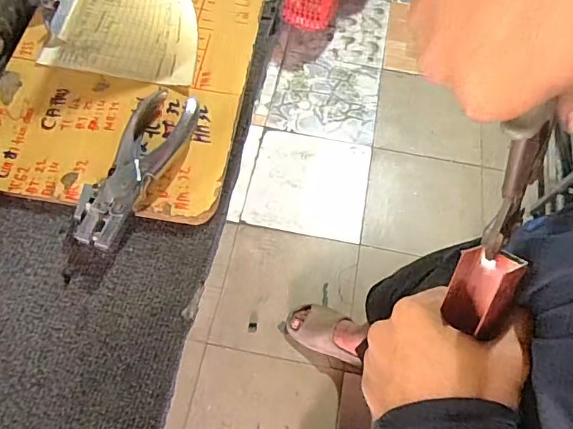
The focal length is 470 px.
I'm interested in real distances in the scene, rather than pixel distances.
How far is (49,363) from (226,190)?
0.671ft

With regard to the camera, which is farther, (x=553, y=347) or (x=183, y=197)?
(x=183, y=197)

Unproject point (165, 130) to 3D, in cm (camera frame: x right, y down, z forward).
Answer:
(-11.8, -8.2, 46.2)

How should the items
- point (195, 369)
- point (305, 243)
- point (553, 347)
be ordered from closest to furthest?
point (553, 347) < point (195, 369) < point (305, 243)

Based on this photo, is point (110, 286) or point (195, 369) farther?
point (195, 369)

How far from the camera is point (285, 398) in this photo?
1.347 m

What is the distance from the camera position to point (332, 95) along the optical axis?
1872mm

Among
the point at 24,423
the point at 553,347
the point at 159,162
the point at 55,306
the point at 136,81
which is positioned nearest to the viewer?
the point at 553,347

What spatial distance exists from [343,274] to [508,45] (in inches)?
54.77

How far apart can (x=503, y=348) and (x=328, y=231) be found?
1300 millimetres

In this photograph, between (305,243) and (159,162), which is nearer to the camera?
(159,162)

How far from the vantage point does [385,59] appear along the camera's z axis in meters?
1.988

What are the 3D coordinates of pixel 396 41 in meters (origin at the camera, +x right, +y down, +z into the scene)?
(0.470, -0.742, 2.032)

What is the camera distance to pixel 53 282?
0.390 meters

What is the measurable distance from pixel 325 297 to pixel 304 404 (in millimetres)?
329

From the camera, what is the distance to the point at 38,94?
1.523ft

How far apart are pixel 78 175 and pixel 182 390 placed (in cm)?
103.8

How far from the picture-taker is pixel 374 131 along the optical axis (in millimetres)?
1791

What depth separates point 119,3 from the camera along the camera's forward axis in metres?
0.525

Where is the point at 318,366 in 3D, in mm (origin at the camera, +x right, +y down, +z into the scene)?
(94, 445, 1383)

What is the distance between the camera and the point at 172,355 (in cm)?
37.6

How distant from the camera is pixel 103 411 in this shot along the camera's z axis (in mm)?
352

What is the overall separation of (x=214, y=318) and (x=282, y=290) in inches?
8.94
